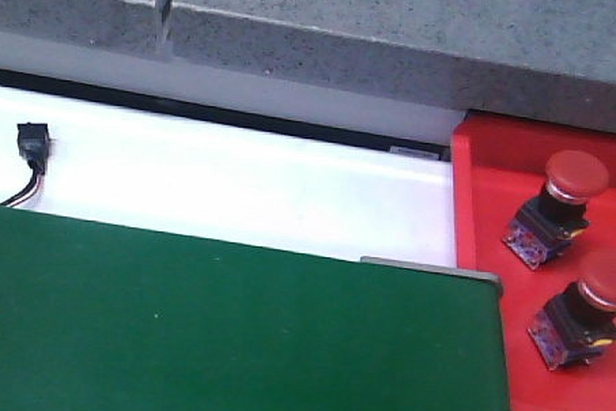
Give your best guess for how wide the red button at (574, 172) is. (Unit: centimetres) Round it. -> 4 cm
